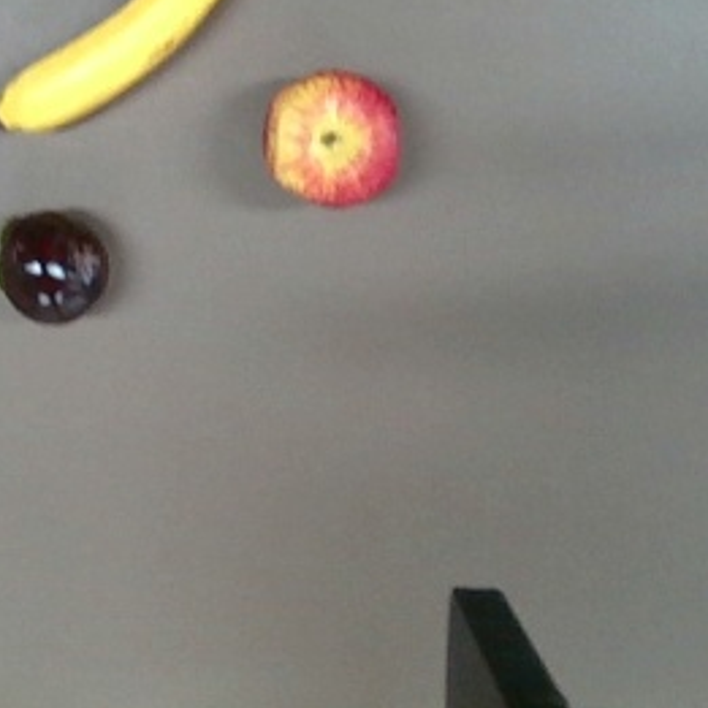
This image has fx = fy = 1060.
Operator: What's the actual width across the plain red apple near <332, 136>? Give it in centimeters. Digits only.
Robot: 6.6
Operator: Depth reading at the long curved yellow banana? Give it in centimeters. Digits only.
Robot: 54.3
